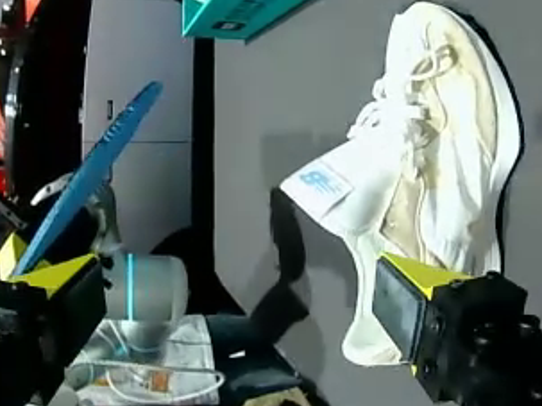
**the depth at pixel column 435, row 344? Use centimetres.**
Approximately 8.1 centimetres

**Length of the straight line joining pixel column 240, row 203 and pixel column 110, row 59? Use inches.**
Approximately 80.9 inches

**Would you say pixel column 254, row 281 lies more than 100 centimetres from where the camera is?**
No

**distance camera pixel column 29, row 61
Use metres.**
Approximately 2.093 metres

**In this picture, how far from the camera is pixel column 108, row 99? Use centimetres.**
Approximately 239.1 centimetres

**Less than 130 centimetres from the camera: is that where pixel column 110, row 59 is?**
No

